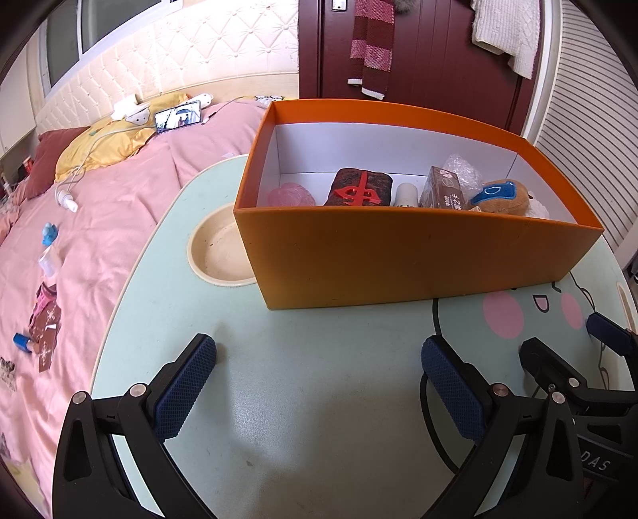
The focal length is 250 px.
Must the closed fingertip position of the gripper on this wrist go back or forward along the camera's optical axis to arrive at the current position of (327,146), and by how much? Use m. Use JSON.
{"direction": "forward", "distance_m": 0.041}

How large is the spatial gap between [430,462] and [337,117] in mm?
215

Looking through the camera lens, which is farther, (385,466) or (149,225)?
(149,225)

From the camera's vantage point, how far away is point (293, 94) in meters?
0.640

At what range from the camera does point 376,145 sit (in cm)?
17.2

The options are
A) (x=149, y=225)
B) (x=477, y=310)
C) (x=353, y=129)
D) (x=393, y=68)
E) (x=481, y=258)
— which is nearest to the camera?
(x=481, y=258)

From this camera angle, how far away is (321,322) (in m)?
0.123

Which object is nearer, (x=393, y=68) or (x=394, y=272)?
(x=394, y=272)

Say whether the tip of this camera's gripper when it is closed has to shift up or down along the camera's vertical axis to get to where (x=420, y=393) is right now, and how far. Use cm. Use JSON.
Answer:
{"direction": "down", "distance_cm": 2.5}

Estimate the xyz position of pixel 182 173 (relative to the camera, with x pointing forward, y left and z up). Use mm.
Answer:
(350, 228, 158)

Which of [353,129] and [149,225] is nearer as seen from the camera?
[353,129]

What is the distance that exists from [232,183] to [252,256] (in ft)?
0.463

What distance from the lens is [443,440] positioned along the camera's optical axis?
82 millimetres

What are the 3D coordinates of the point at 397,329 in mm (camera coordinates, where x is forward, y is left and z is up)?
(119, -41, -32)

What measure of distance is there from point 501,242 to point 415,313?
59mm

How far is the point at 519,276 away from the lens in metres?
0.115

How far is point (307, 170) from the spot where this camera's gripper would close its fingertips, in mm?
128

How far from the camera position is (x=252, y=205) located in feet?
0.303

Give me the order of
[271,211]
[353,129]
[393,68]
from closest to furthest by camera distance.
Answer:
[271,211]
[353,129]
[393,68]

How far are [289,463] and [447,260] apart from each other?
0.112 meters

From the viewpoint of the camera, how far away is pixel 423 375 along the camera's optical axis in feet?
0.340

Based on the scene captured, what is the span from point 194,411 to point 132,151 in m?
0.722

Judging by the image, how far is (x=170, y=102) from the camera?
56.5cm

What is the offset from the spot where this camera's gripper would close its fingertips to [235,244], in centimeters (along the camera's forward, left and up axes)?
(4.1, 6.0, 5.2)

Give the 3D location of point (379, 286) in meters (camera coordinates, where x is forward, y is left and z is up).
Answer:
(0.110, -0.028, -0.009)

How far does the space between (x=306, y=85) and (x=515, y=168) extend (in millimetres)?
675

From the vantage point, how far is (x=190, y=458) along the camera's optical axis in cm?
7.6
